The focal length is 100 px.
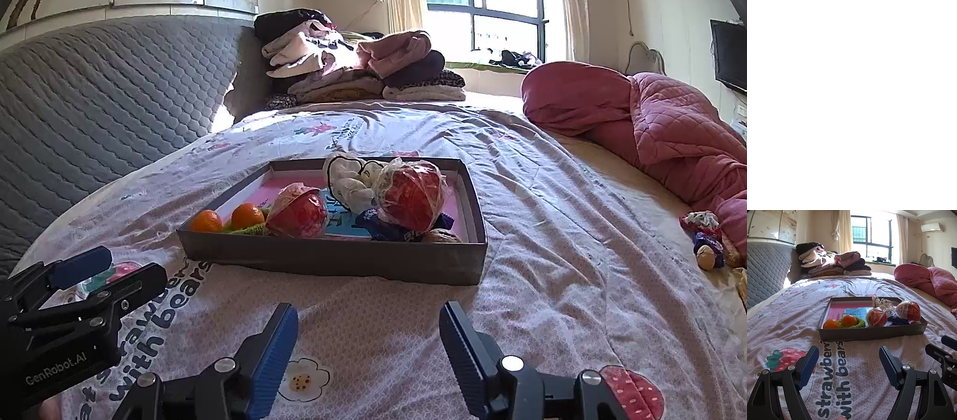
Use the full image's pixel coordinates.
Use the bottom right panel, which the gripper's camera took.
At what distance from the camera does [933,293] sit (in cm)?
62.7

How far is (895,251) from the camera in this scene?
8.690 feet

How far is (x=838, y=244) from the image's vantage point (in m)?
2.233

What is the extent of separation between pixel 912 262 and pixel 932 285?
108.30 inches

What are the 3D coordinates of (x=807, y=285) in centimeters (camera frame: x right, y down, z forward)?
(-35.9, -24.6, 72.9)

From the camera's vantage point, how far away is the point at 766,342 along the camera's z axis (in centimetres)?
19.1

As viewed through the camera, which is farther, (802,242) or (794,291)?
(802,242)

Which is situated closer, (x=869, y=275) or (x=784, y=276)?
(x=784, y=276)

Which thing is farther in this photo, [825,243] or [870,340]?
[825,243]

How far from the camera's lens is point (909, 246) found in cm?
224.8

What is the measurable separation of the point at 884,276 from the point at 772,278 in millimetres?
1342

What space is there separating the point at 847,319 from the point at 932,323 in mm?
312

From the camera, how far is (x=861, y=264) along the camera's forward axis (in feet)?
3.976

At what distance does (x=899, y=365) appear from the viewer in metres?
0.075

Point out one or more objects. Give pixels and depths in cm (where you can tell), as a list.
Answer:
- rolled pink quilt [940, 282]
- pink strawberry-print bedspread [787, 323]: 27.8 cm
- shallow grey box [872, 333]: 22.4 cm
- grey quilted headboard [751, 274]
- green knitted ring [859, 324]

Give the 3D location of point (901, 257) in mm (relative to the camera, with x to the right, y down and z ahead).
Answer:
(1479, -1729, 2354)

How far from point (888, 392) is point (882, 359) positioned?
0.257ft

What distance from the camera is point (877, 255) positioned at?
10.147ft
